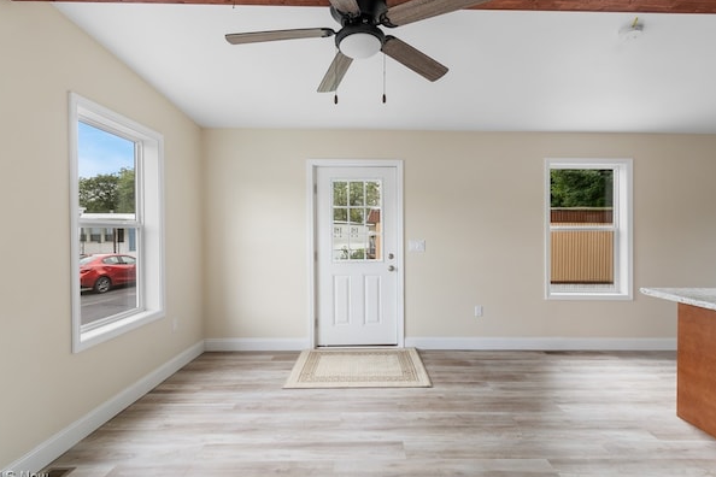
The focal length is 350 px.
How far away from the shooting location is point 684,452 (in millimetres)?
2010

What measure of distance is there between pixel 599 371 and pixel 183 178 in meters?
4.27

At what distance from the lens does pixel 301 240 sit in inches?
149

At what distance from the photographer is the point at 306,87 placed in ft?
9.55

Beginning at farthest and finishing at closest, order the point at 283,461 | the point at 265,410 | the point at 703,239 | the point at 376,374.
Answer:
the point at 703,239 > the point at 376,374 > the point at 265,410 > the point at 283,461

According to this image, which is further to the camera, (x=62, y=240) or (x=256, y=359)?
(x=256, y=359)

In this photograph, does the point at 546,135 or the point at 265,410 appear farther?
the point at 546,135

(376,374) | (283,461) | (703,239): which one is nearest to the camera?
(283,461)

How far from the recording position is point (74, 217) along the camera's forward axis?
2.14 meters

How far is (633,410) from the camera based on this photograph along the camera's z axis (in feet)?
8.12

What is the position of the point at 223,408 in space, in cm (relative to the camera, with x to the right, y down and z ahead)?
(-96, 123, 258)

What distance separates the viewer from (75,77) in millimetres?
2161

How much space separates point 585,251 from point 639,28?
238 cm

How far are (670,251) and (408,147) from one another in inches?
121

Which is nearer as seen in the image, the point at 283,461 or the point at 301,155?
the point at 283,461

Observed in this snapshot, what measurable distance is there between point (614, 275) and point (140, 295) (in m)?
4.76

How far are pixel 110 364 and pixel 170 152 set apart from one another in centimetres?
179

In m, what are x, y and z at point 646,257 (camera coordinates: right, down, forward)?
(3.13, 0.20, 3.73)

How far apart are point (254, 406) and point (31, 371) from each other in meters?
1.30

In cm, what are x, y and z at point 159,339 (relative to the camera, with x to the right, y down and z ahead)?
(-169, 86, 307)

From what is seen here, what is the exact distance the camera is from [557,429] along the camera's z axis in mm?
2241

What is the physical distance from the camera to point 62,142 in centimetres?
208

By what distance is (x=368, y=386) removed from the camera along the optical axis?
2.89m
